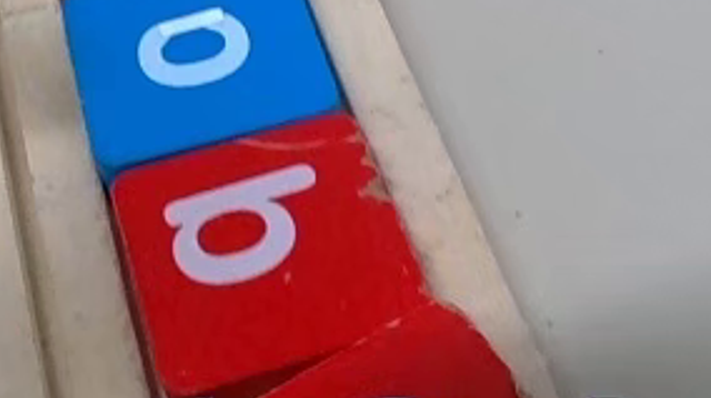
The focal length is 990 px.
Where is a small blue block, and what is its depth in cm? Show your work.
Location: (201, 53)
Endpoints: (78, 89), (312, 16)
Apparent size = √((312 - 78)² + (89 - 16)²) = 245 px
True size ≈ 3.1 cm
Depth = focal length × true size / apparent size = 990 × 3.1 / 245 = 12.5 cm
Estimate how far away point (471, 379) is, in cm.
10.1
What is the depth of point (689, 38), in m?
0.13
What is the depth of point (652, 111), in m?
0.13
